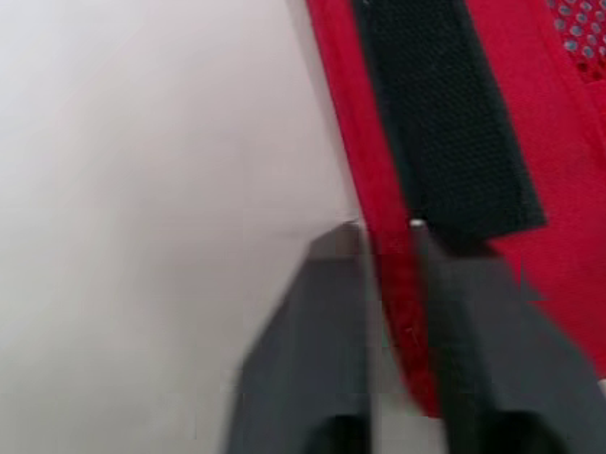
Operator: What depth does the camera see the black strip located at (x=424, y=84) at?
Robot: Around 4.1 inches
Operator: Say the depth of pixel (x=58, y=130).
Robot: Around 4.1 inches
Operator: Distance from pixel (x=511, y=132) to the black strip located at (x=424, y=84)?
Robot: Around 0.7 inches
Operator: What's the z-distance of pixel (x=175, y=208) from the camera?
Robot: Around 4.1 inches
